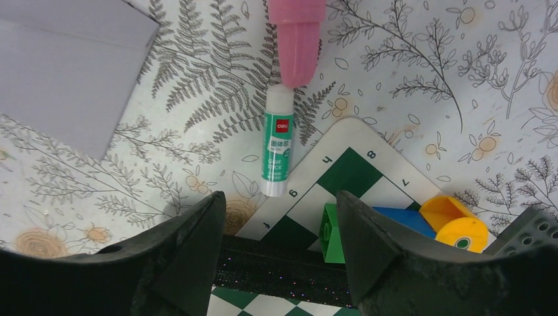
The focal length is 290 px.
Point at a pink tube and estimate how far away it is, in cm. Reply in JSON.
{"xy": [297, 16], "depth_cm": 14.8}
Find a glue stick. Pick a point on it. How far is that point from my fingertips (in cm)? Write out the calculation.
Where the fingertips would meet: pixel (280, 196), depth ≈ 14.9 cm
Glue stick: pixel (279, 102), depth ≈ 17.9 cm
Forward = object depth − fingertip depth = 17.9 − 14.9 = 3.0 cm
Right of the fingertips ≈ 0.0 cm
Down from the fingertips ≈ -5.5 cm
Total distance = √(forward² + right² + down²) = √(3.0² + 0.0² + (-5.5)²) = 6.3 cm
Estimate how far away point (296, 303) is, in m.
0.271
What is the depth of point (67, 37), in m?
0.178
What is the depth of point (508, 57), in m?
0.187
